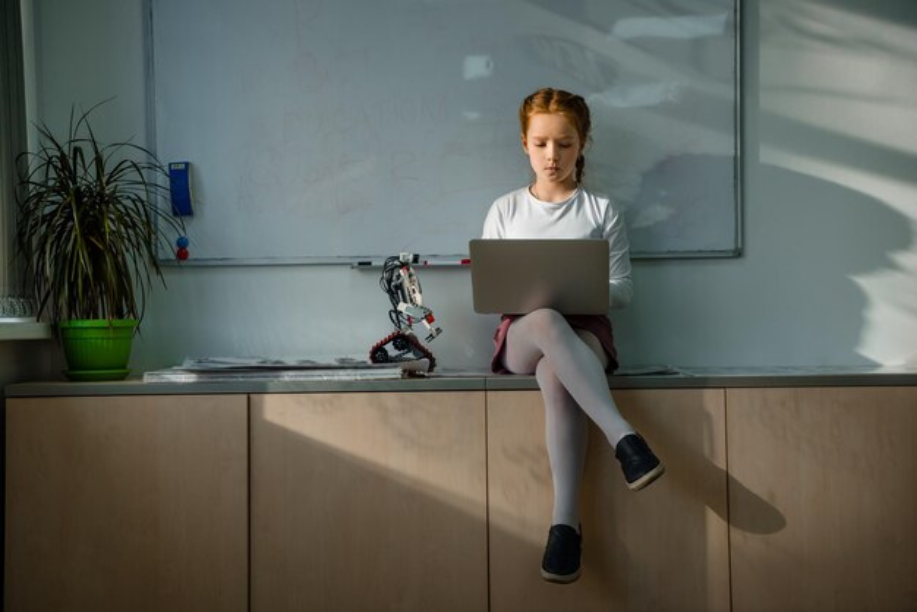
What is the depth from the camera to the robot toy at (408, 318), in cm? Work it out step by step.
Edge pixels: (415, 254), (399, 362)
True span across the line of sight ~ 29.1 cm
Apparent span = sqrt((415 - 399)**2 + (362 - 254)**2) = 109 px
Focal length ~ 940 px
Depth = focal length * true span / apparent span = 940 * 29.1 / 109 = 251.0 cm
